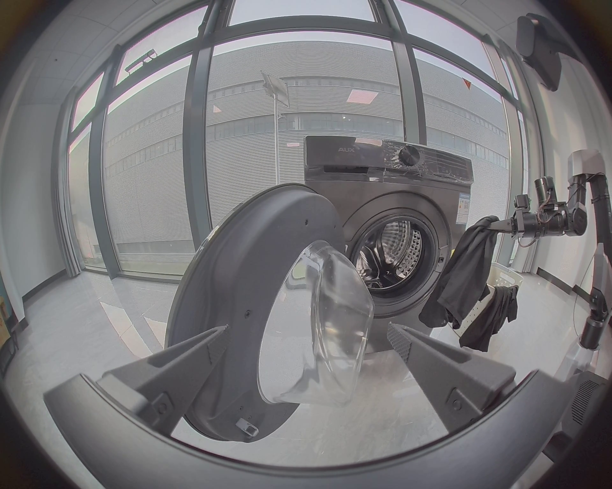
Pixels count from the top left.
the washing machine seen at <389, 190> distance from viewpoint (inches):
16.6
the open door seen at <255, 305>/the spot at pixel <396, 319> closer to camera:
open door seen at <255, 305>
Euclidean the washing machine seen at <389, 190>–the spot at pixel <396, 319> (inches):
19.2
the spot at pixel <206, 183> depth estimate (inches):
40.7
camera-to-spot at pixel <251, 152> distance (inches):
38.7
